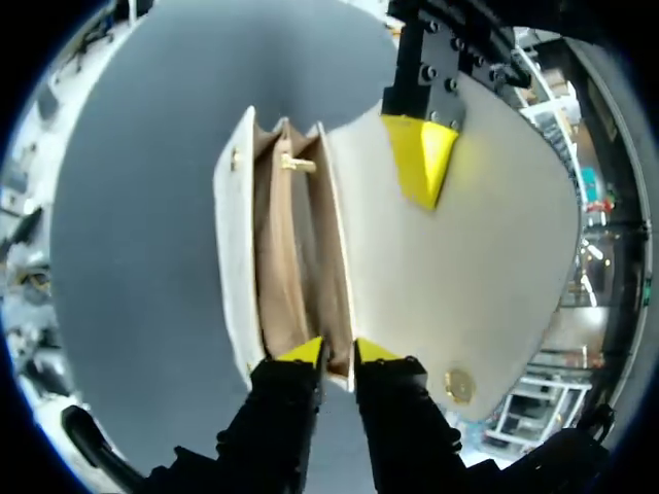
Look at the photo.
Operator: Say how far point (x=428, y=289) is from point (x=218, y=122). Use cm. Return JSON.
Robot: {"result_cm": 27.8}
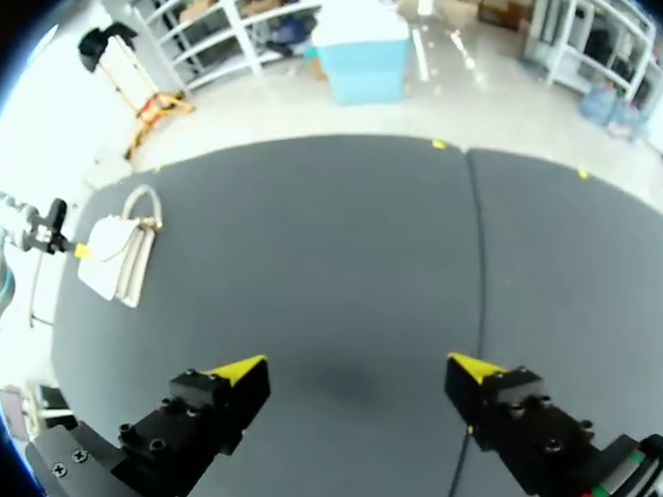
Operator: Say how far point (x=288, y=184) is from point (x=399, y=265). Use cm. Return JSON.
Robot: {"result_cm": 18.2}
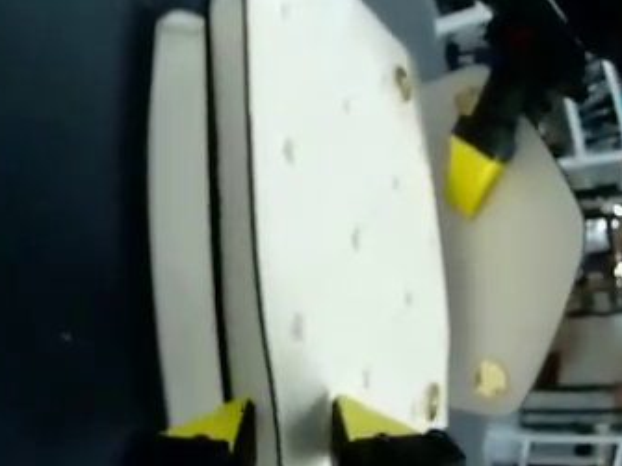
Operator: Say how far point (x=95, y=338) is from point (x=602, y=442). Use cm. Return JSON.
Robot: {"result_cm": 352.7}
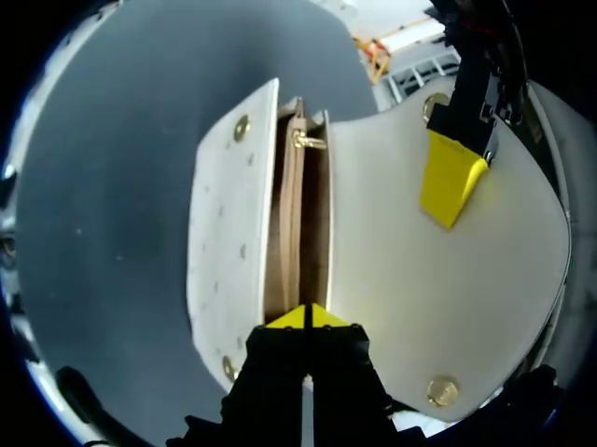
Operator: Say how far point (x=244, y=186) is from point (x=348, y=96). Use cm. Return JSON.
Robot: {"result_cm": 38.9}
